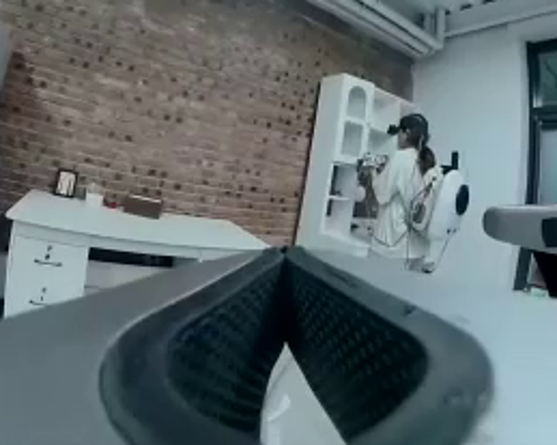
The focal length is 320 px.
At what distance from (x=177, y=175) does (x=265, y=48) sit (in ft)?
3.533

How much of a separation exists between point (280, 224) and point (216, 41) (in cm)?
138.0

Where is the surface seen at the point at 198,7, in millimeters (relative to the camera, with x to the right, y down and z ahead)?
(-531, -1338, 1718)

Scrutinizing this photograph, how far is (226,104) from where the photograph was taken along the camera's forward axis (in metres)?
2.008

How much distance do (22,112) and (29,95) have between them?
100mm

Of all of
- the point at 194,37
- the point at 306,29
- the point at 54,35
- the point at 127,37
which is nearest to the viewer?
the point at 54,35

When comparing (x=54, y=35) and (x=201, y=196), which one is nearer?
(x=54, y=35)

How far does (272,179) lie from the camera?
2.331 metres

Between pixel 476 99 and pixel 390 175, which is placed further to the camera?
pixel 476 99

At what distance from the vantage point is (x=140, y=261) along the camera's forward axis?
6.237ft

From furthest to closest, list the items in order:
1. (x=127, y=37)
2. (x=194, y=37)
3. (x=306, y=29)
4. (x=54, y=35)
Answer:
(x=306, y=29) → (x=194, y=37) → (x=127, y=37) → (x=54, y=35)

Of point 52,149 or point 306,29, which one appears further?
point 306,29

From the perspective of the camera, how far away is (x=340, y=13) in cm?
221.0

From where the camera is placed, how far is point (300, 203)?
2504 millimetres

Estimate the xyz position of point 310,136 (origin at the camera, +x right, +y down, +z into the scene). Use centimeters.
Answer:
(25.0, -64.2, 242.0)

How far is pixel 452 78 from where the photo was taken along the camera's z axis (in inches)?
102.08

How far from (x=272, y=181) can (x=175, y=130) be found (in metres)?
0.786

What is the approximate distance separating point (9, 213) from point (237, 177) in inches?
53.84

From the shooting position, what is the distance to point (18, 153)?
1.469m

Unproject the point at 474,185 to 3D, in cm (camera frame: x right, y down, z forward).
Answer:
(163.4, -21.0, 253.7)

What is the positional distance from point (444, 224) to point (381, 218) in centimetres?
35.7

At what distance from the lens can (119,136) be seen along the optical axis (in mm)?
1725

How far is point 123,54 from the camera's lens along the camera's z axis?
158.7cm
